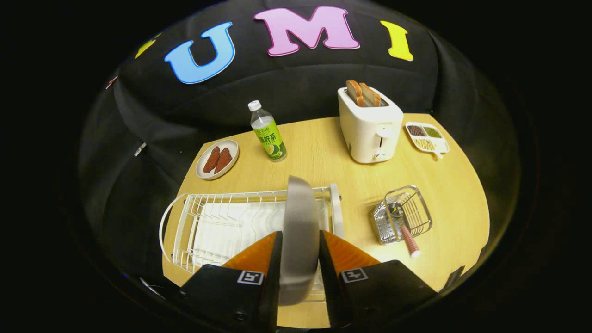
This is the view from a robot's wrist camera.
Straight-line distance, the toaster at (370, 129) to the point at (272, 139): 22.9 cm.
From the viewpoint of this photo, the toaster at (370, 129) is 27.2 cm away.
The camera sees the point at (410, 127) at a depth of 40.6 cm.
Seen from the camera, the point at (369, 238) lies at a depth of 25.4 cm.
Relative to the camera, the point at (318, 92) sits at a depth of 50.7 cm.
The distance from the camera to the point at (272, 139) is 36.4 cm.
The z-distance from the camera to the point at (287, 83) is 46.3 cm.
